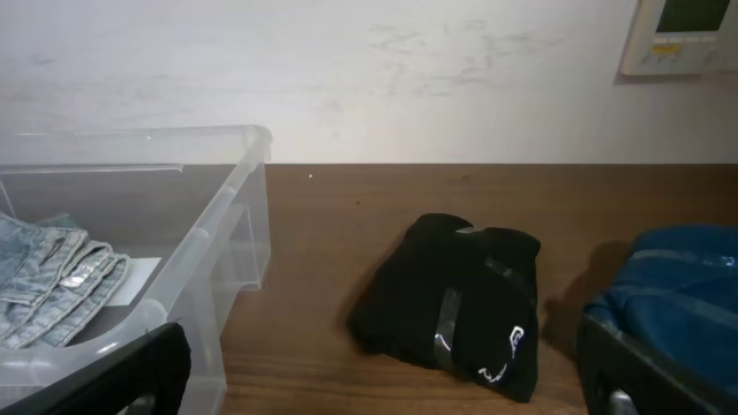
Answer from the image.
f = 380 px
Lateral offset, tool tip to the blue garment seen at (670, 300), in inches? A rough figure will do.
9 in to the right
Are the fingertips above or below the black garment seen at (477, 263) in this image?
Below
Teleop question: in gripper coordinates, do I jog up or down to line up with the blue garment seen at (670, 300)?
Down
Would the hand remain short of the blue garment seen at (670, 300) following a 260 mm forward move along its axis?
No
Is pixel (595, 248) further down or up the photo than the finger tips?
Up
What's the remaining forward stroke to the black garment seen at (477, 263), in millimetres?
190 mm
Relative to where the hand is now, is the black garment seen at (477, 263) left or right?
Right
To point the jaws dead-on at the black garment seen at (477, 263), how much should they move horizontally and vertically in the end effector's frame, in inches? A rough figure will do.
4 in to the right, then 4 in down
